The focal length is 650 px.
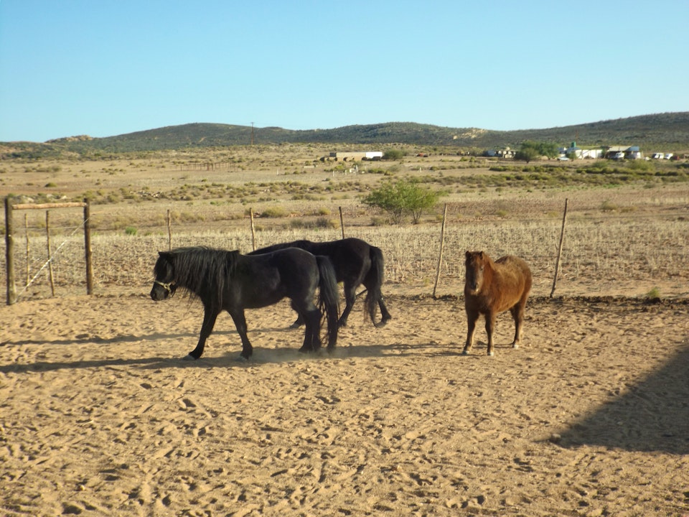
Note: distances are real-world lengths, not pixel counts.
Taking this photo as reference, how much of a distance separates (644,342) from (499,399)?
10.3 ft

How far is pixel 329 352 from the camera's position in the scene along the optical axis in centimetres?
849

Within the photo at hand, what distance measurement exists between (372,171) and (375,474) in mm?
55518

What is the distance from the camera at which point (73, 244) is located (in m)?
20.6

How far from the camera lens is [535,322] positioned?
10039 millimetres

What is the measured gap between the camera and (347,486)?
4871 millimetres

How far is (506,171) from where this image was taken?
192 ft

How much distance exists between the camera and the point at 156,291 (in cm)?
799

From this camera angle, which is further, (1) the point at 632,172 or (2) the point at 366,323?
(1) the point at 632,172

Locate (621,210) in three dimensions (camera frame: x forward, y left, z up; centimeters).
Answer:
(2842, -1220, 210)

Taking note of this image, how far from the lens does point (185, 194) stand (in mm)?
44125

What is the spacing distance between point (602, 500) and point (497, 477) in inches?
29.7

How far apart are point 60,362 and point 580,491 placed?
653 cm

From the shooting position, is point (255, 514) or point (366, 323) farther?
point (366, 323)

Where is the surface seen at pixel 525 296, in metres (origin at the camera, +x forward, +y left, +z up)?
(8.88, -2.48, -0.53)

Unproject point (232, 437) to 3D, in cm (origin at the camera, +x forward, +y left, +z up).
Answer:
(586, 101, -162)

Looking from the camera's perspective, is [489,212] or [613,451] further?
[489,212]

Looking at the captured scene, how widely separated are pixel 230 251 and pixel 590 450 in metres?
4.87

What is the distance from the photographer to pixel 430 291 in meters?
12.7

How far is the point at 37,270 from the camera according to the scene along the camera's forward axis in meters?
16.3

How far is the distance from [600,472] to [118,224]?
26.7 m

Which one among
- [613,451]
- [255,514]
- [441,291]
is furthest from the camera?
[441,291]

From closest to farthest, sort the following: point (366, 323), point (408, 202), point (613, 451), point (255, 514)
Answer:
point (255, 514), point (613, 451), point (366, 323), point (408, 202)
